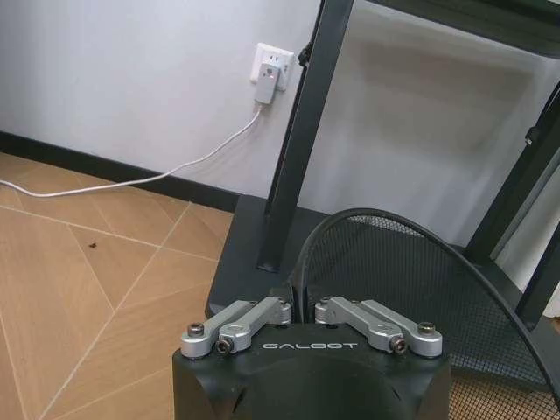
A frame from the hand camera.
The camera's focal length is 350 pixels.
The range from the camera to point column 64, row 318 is 0.535 meters.
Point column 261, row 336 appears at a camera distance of 0.157 meters.
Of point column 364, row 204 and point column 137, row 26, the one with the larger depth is point column 364, row 204.
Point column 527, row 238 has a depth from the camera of 0.842 meters.
